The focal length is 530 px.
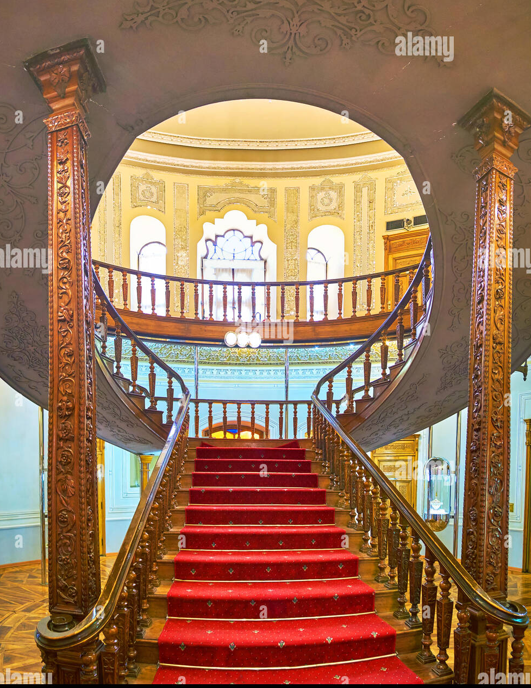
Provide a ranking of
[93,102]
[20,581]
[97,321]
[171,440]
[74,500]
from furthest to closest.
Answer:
[20,581], [97,321], [171,440], [93,102], [74,500]

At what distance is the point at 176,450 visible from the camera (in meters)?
4.89

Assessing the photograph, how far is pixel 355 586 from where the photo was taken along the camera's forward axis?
12.2ft

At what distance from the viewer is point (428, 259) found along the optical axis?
5.36 metres

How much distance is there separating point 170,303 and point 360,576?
6.58m

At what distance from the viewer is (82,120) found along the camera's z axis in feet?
9.55

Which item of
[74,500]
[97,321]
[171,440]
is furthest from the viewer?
[97,321]

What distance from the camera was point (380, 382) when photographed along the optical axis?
5.92 meters

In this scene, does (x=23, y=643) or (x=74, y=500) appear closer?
(x=74, y=500)

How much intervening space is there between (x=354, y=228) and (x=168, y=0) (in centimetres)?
852

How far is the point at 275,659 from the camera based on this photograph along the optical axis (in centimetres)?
304

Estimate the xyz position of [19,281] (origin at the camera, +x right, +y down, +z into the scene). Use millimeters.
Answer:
(-1949, -490, 4186)

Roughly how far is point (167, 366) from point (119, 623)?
3.79 metres

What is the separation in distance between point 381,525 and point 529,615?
12.5 ft

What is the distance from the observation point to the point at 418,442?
10594 millimetres

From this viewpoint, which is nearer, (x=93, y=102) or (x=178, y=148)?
(x=93, y=102)

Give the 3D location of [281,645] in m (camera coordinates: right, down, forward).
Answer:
(0.09, 1.76, 3.04)

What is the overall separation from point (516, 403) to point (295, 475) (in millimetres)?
5658

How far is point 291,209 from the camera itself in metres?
11.2

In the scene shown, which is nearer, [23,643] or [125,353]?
[23,643]

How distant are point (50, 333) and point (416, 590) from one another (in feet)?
9.23

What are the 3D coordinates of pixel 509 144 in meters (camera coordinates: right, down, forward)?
(1.56, -1.27, 3.40)

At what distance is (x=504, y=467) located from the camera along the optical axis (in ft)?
10.4
